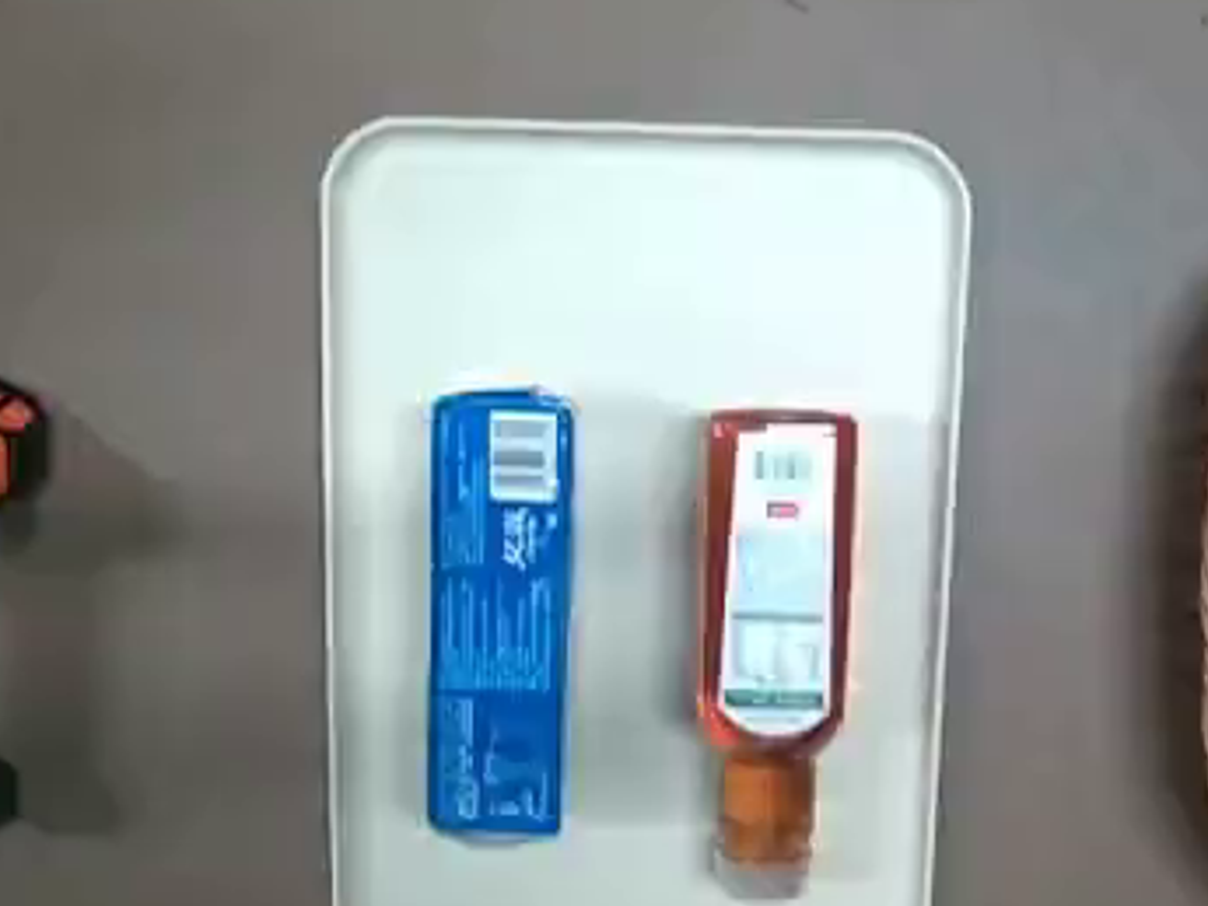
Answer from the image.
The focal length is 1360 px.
* **the bottle located at <779, 466> ↔ the white tray located at <653, 274> distance:** 10.8 cm
* **the bottle located at <779, 466> width estimate:** 5.6 cm
* **the white tray camera range:** 56.3 cm
* **longest extent of the bottle located at <779, 466>:** 18.7 cm
